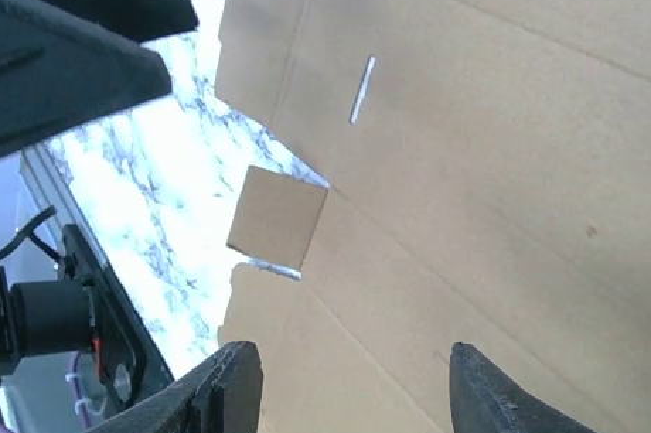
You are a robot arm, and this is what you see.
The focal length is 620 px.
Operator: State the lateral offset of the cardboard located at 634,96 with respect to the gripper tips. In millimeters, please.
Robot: Approximately 81 millimeters right.
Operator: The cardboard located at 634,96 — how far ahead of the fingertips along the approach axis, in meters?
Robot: 0.072 meters in the pointing direction.
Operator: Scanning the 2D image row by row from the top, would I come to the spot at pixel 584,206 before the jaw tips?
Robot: Yes.
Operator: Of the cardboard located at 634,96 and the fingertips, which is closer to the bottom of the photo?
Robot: The fingertips are closer to the bottom edge than the cardboard located at 634,96.
